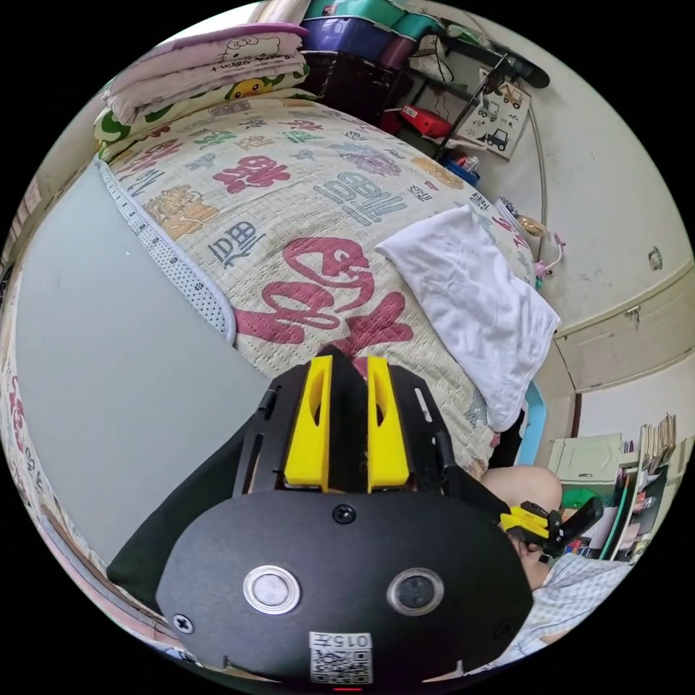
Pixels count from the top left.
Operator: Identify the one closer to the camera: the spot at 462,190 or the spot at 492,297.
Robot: Going with the spot at 492,297.
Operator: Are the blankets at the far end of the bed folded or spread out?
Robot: They are folded and stacked in a pile.
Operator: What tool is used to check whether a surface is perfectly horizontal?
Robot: A spirit level
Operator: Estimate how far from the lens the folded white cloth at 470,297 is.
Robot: 0.303 metres from the camera.
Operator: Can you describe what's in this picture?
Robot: A black gripper with yellow fingers points at a bed with a colorful patterned cover and a white cloth on it, with a person and shelves of belongings nearby.
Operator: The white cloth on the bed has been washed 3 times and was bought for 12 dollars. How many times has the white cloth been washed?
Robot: The white cloth has been washed 3 times.
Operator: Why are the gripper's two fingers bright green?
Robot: The gripper's fingers are actually yellow, not green.
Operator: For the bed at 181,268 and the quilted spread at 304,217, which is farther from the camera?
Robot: The quilted spread.
